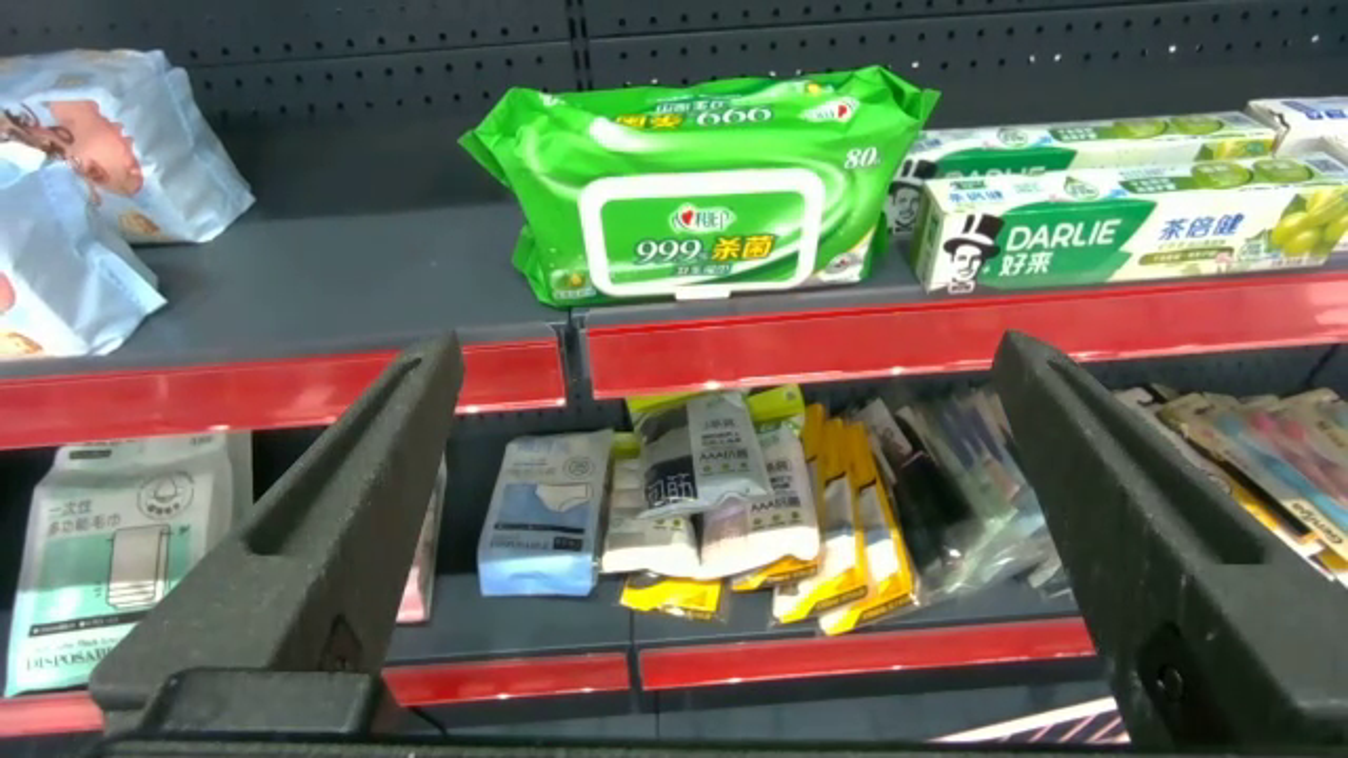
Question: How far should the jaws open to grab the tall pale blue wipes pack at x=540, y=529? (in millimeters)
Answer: 118

